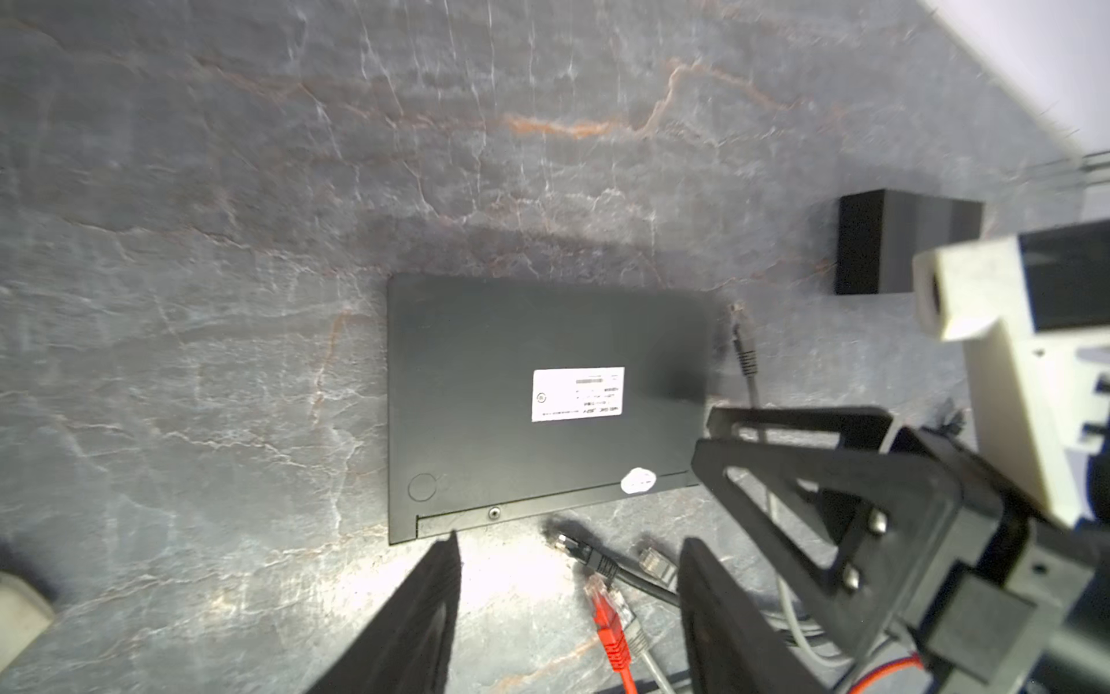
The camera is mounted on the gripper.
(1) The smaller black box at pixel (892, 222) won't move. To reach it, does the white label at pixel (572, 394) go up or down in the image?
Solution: up
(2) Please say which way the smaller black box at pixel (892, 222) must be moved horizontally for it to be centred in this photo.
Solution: left
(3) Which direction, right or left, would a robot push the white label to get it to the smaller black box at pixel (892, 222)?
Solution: right
